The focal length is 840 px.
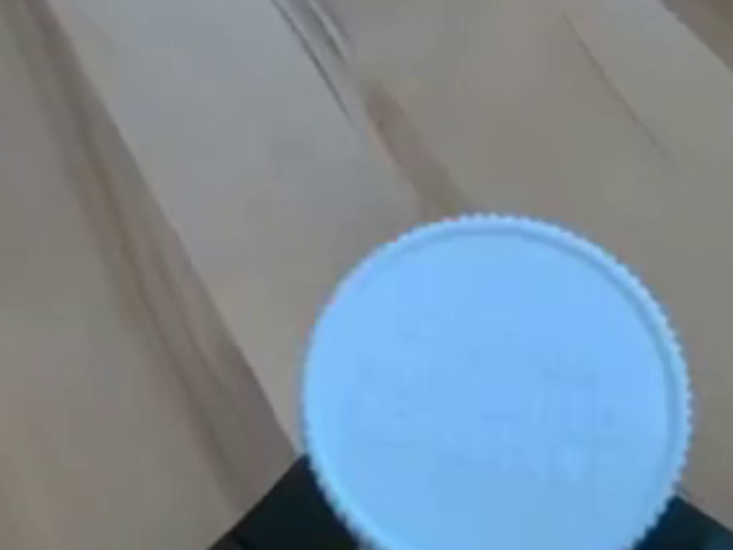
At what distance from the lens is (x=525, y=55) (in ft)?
0.47

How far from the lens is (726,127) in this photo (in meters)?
0.13

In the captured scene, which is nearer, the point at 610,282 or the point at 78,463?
the point at 610,282

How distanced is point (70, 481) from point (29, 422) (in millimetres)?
14

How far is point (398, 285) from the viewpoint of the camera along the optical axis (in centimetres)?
6.3

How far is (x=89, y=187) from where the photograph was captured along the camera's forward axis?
0.16 meters

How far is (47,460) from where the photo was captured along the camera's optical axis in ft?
0.47

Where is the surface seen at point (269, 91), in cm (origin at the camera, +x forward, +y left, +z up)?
(15.5, 1.8, 3.3)

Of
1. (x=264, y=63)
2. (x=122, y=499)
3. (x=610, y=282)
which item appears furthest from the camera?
(x=264, y=63)

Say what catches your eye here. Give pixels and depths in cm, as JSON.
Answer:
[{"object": "white cap", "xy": [499, 398], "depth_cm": 5.9}]

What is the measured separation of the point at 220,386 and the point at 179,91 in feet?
0.19

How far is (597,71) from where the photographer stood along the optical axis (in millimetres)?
138

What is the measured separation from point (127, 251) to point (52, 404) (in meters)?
0.03

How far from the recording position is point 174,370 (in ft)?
0.46

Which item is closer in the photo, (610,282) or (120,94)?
(610,282)

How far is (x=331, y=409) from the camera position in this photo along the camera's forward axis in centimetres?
5.9

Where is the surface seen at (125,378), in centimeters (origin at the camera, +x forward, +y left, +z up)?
(14.3, 4.1, -1.8)
